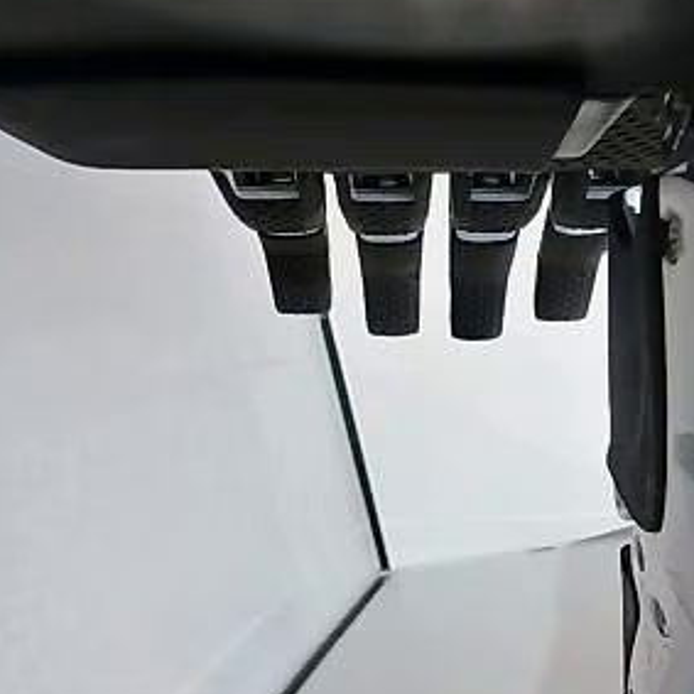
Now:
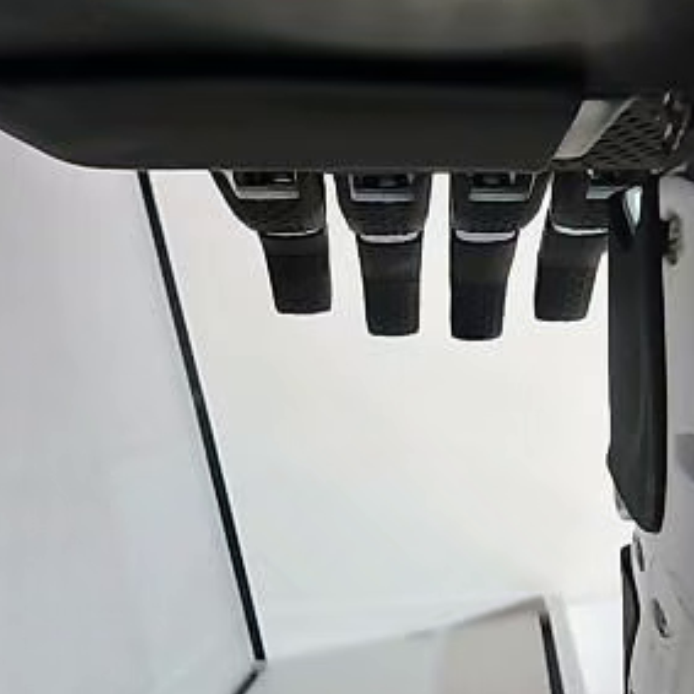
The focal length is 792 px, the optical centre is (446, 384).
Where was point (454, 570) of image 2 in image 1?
[579, 489]
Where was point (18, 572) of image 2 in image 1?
[177, 463]
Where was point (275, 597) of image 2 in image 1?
[404, 511]
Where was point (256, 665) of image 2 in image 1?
[382, 573]
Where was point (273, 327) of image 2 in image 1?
hidden
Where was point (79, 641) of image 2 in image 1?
[231, 531]
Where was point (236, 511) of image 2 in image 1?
[366, 429]
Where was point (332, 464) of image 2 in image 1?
[457, 384]
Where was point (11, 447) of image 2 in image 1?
[167, 349]
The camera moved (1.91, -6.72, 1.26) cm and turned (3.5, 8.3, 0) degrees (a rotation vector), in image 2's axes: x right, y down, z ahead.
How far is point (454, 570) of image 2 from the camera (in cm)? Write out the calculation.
Same point in image 1: (579, 489)
Lens distortion: small
Without the rotation = (579, 489) rotated by (-3.5, -8.3, 0) degrees = (464, 537)
Disparity in y = 537 − 570 = -33 px
Pixels from centre = 537 − 384 = 153 px
Depth = (focal length × move down − pixels from centre × move ahead) ÷ disparity = (792 × (-6.72) − 153 × 1.26) ÷ (-33) = (-5322.24 − 192.78) ÷ (-33) = -5515.02 ÷ (-33) = 167.1 cm
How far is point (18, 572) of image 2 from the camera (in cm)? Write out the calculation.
Same point in image 1: (177, 463)
Lens distortion: small
Without the rotation = (177, 463) rotated by (-3.5, -8.3, 0) degrees = (38, 519)
Disparity in y = 519 − 572 = -53 px
Pixels from centre = 519 − 384 = 135 px
Depth = (focal length × move down − pixels from centre × move ahead) ÷ disparity = (792 × (-6.72) − 135 × 1.26) ÷ (-53) = (-5322.24 − 170.1) ÷ (-53) = -5492.34 ÷ (-53) = 103.6 cm
